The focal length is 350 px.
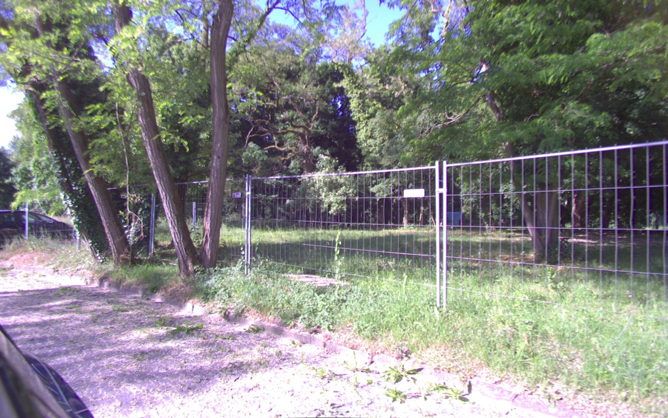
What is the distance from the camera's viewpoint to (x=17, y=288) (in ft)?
23.0

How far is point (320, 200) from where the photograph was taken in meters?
24.3

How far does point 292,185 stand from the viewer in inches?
1216

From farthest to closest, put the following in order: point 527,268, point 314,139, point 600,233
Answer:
point 314,139 > point 600,233 > point 527,268

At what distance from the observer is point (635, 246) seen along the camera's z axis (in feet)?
40.9

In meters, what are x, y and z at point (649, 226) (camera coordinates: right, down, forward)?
(17.67, 0.99, 19.12)

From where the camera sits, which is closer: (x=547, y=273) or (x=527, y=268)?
(x=547, y=273)

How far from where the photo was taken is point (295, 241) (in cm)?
1589

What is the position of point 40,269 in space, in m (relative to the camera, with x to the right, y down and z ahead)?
(-7.52, 1.55, 9.07)

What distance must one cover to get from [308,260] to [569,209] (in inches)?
1052

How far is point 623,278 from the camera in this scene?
20.5 feet

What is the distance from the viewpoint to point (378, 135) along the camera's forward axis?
908 inches

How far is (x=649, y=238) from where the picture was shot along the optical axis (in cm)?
1603

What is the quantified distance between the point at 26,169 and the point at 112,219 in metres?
43.3

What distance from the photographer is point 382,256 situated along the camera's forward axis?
9461 millimetres

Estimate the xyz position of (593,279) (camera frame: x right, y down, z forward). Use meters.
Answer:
(4.85, 1.27, 6.36)

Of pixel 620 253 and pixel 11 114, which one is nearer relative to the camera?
pixel 620 253

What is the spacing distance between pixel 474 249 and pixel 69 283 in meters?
11.1

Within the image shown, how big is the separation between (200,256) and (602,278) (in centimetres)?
719

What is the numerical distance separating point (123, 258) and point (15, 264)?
209 inches

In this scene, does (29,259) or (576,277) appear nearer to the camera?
(576,277)

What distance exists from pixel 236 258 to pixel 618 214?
22106 mm

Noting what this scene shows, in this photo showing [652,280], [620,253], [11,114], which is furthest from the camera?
[11,114]
